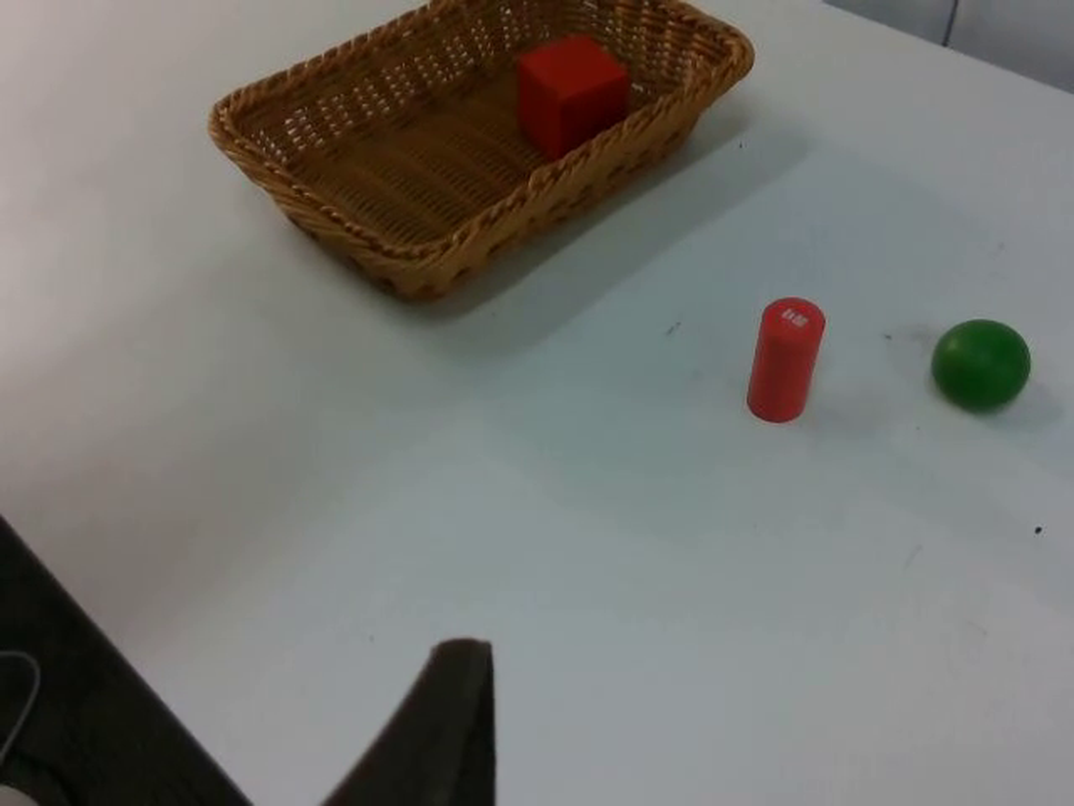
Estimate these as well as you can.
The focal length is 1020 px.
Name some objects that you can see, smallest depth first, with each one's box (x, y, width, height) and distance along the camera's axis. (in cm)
1. red cylinder: [747, 297, 79, 126], 46.5 cm
2. green ball: [931, 319, 99, 92], 48.1 cm
3. red cube: [519, 35, 110, 125], 58.4 cm
4. brown wicker basket: [210, 0, 543, 297], 64.0 cm

